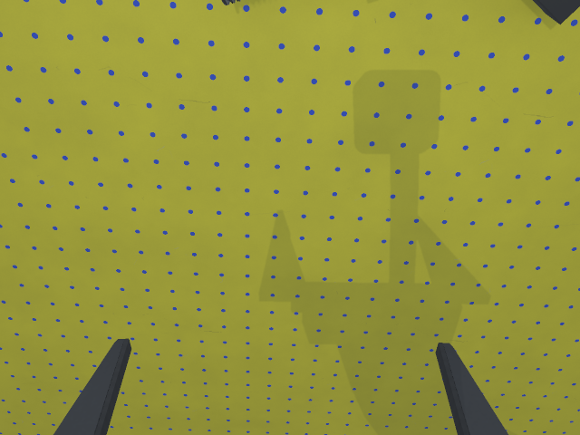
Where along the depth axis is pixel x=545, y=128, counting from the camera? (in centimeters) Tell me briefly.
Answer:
35.1 cm or so.
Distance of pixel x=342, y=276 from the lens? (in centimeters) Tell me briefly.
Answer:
It's about 43.4 cm away.
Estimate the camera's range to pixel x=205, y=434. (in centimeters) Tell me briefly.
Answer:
Around 58.0 cm.
